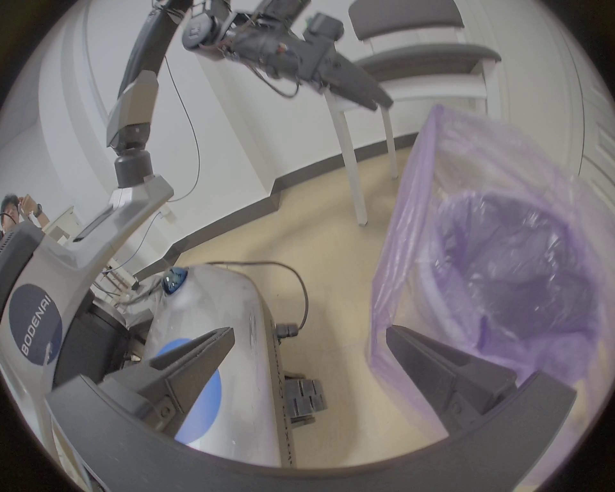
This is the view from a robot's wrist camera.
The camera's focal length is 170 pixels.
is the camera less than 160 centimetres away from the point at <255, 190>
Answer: yes
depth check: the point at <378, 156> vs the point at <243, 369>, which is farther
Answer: the point at <378, 156>
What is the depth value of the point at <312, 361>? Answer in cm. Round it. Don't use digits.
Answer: thirty centimetres
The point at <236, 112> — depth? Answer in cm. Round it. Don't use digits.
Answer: sixty-nine centimetres
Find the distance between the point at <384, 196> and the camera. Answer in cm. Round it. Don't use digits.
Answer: sixty-three centimetres
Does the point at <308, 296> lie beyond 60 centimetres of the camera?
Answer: no
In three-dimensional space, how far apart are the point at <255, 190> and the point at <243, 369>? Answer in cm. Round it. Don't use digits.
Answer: eighty centimetres
